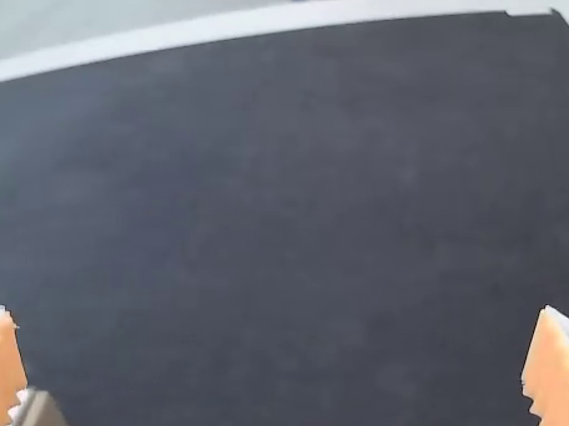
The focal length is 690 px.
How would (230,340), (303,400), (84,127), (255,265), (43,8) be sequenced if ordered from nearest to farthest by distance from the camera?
1. (303,400)
2. (230,340)
3. (255,265)
4. (84,127)
5. (43,8)

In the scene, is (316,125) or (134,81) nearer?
(316,125)

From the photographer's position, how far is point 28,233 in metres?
0.610

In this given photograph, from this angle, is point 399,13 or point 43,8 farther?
point 43,8

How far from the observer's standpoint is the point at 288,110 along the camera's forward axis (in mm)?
723

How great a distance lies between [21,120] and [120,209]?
334mm

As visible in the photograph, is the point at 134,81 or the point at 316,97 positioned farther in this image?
the point at 134,81

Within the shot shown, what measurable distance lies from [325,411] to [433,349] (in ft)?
0.262

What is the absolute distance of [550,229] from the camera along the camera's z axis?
0.486m

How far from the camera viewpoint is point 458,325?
425mm

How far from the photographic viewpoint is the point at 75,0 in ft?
14.204

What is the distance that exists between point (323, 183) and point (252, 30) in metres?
0.458

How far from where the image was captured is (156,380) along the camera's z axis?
0.430 m

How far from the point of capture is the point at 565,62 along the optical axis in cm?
72.5

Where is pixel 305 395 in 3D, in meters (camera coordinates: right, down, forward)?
(0.013, 0.109, 0.400)

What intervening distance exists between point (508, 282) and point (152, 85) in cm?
56.0

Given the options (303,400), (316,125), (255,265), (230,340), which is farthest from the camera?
(316,125)

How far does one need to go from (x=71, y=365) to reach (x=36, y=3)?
4.747 metres

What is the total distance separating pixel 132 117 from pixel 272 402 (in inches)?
18.71

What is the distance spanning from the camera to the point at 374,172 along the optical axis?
0.592 metres

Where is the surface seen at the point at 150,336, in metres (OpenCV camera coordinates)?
(-0.093, 0.086, 0.467)

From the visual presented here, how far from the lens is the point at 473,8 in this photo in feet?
3.026

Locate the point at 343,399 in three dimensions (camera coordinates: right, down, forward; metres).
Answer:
(0.035, 0.110, 0.392)
